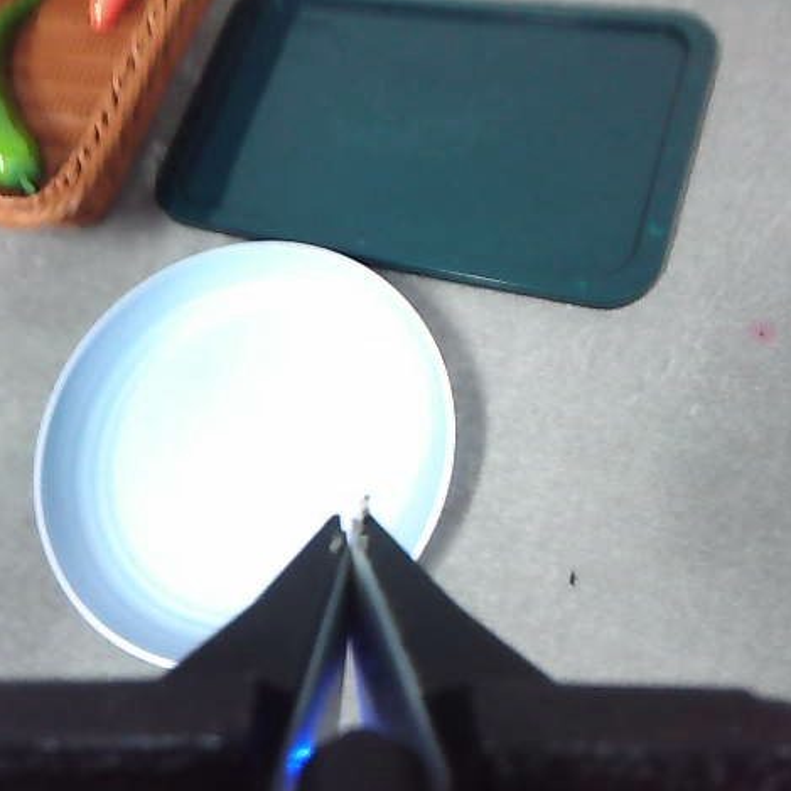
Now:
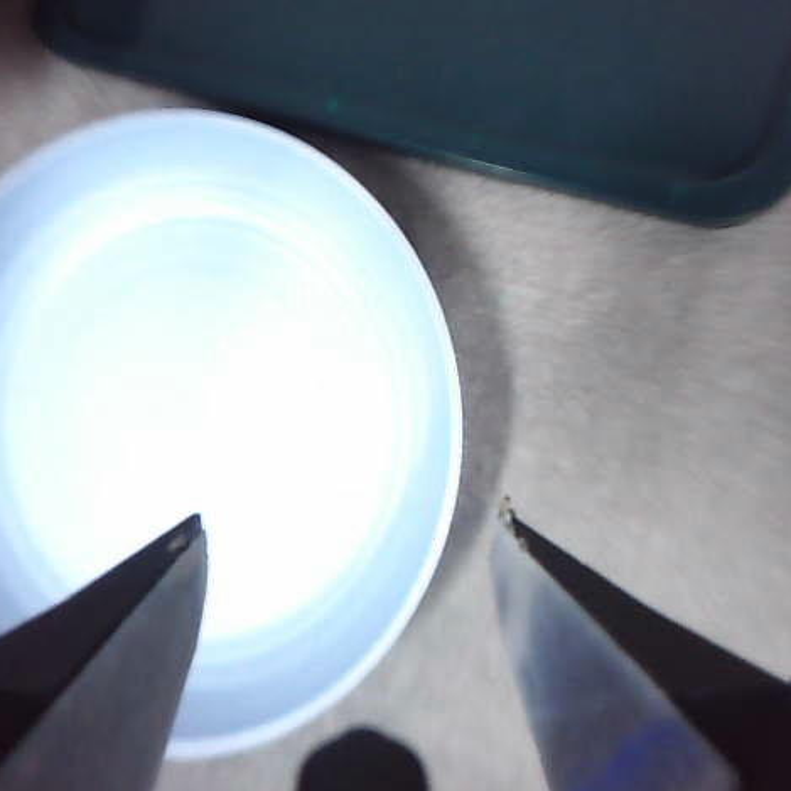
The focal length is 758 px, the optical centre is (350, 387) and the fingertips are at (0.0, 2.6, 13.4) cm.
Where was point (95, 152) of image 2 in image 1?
[205, 269]
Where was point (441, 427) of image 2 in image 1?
[439, 432]
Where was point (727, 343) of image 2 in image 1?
[622, 377]
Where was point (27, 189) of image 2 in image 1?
[159, 288]
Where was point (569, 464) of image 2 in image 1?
[526, 460]
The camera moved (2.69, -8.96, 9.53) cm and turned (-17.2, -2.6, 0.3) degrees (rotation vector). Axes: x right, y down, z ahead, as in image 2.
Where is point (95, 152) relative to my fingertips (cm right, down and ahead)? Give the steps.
Same point in image 1: (205, 269)
Lens distortion: small
Corrected for the turn = (205, 269) rotated by (17.2, 2.6, -0.3) degrees = (227, 19)
Parallax in y = 19 - 152 = -133 px
Pixels from centre = 19 - 387 = -368 px
Depth = (focal length × move down - pixels from centre × move ahead) / parallax = (758 × (-8.96) - (-368) × 9.53) / (-133) = (-6791.68 - (-3507.04)) / (-133) = -3284.64 / (-133) = 24.7 cm
Right of the camera = (x - centre x) × depth / focal length = (95 - 350) × 24.7 / 758 = -8.3 cm
Down from the camera = (y - centre y) × depth / focal length = (152 - 387) × 24.7 / 758 = -7.7 cm
Offset = (right, down, depth) - fingertips = (-8.3, -7.7, 24.7) - (0.0, 2.6, 13.4) = (-8.3, -10.3, 11.3) cm
Would the fingertips close on that exact spot? no
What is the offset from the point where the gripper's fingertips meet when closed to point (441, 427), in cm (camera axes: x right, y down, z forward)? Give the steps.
Same point in image 1: (439, 432)
Lens distortion: small
Corrected for the turn = (439, 432) rotated by (17.2, 2.6, -0.3) degrees = (477, 200)
Parallax in y = 200 - 427 = -227 px
Pixels from centre = 200 - 387 = -187 px
Depth = (focal length × move down - pixels from centre × move ahead) / parallax = (758 × (-8.96) - (-187) × 9.53) / (-227) = (-6791.68 - (-1782.11)) / (-227) = -5009.57 / (-227) = 22.1 cm
Right of the camera = (x - centre x) × depth / focal length = (441 - 350) × 22.1 / 758 = 2.7 cm
Down from the camera = (y - centre y) × depth / focal length = (427 - 387) × 22.1 / 758 = 1.2 cm
Offset = (right, down, depth) - fingertips = (2.7, 1.2, 22.1) - (0.0, 2.6, 13.4) = (2.7, -1.4, 8.7) cm
Would the fingertips close on that exact spot? no
